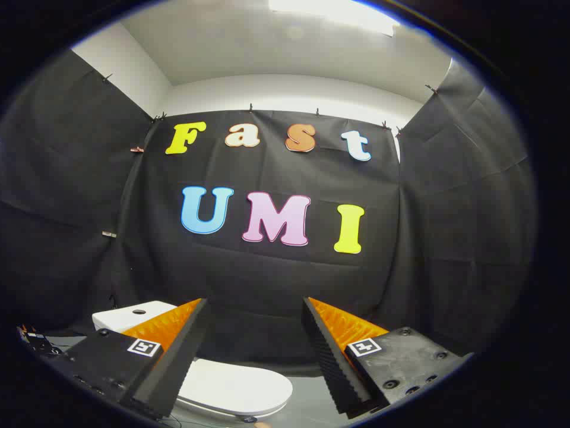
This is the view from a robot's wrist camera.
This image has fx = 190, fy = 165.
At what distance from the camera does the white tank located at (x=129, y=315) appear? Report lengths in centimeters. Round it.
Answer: ~41 centimeters.
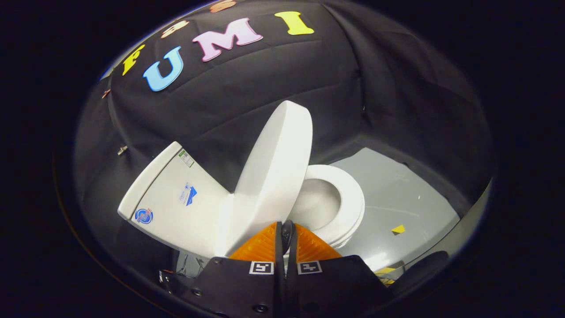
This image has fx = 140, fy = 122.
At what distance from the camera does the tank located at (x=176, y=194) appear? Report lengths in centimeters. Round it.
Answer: ~34 centimeters.
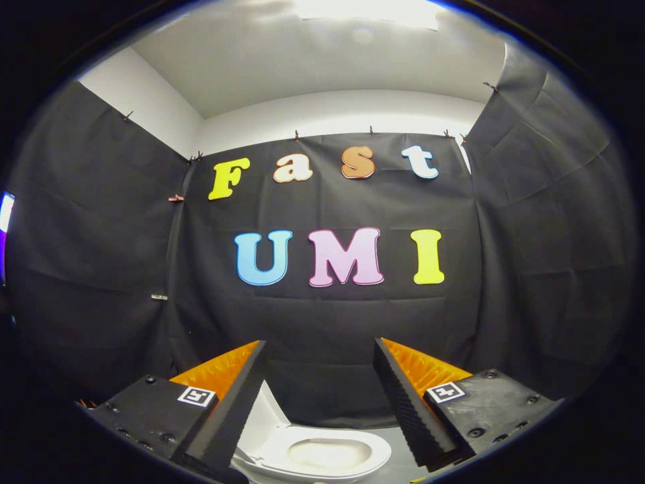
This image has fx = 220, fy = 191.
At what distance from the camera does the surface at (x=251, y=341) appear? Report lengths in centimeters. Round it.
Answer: ~99 centimeters.
